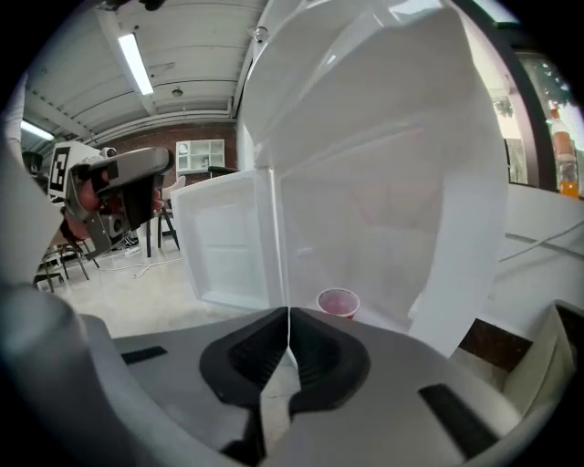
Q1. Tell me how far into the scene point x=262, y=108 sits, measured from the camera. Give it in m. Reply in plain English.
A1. 0.109 m, roughly.

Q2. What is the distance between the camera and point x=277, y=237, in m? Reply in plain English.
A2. Maybe 0.282 m.

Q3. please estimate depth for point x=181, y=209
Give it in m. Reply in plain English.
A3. Estimated at 0.317 m.

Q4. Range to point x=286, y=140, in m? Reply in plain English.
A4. Looks like 0.140 m.

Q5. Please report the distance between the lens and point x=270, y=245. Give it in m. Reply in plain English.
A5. The camera is 0.284 m from point x=270, y=245.

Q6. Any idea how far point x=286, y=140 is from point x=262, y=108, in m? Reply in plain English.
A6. It's about 0.043 m.

